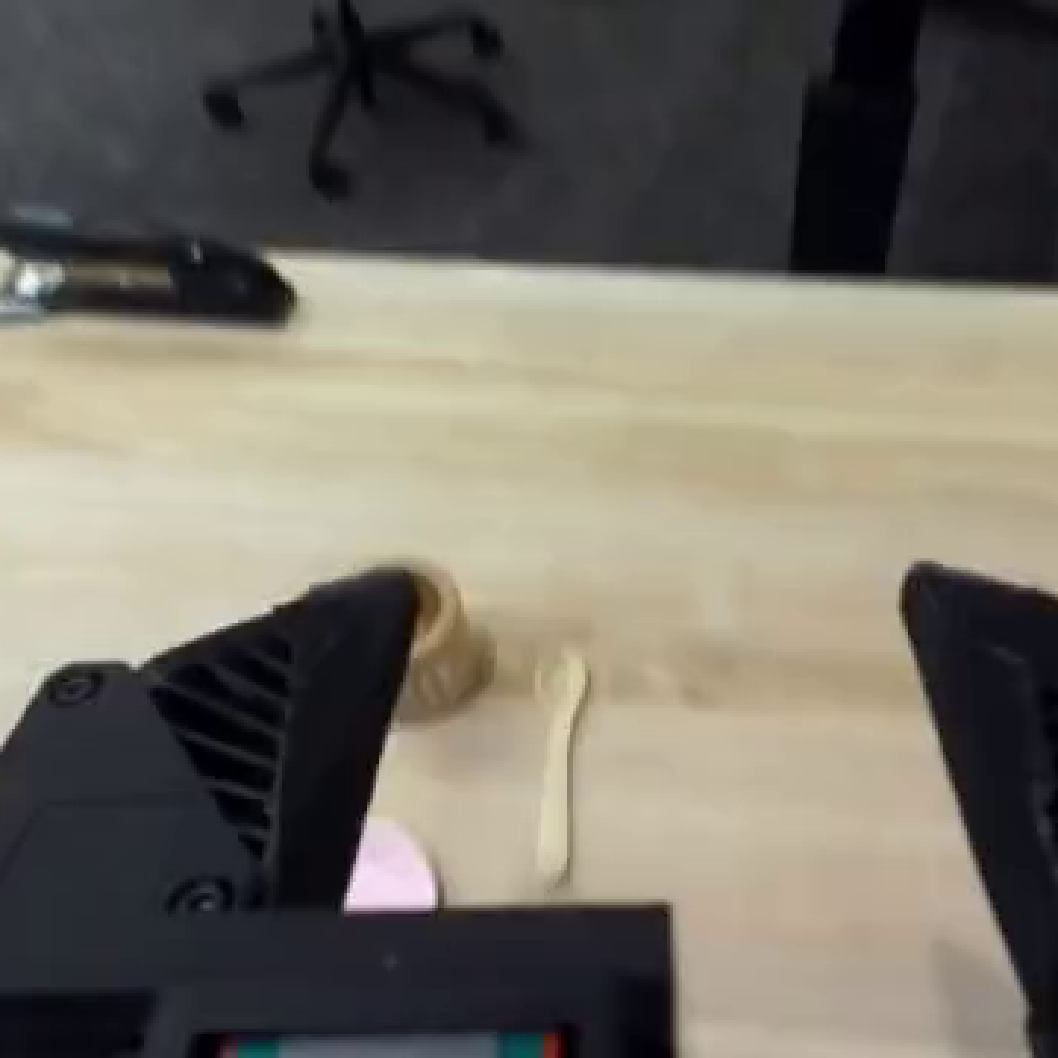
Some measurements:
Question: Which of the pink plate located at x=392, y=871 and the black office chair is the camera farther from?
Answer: black office chair

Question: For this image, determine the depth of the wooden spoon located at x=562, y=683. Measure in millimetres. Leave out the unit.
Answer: 505

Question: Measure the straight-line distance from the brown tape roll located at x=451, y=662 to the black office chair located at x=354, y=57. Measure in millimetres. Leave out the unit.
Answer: 2165

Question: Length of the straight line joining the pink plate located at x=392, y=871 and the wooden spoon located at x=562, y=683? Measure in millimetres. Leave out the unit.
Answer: 114

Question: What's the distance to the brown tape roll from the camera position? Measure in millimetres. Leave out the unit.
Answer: 472

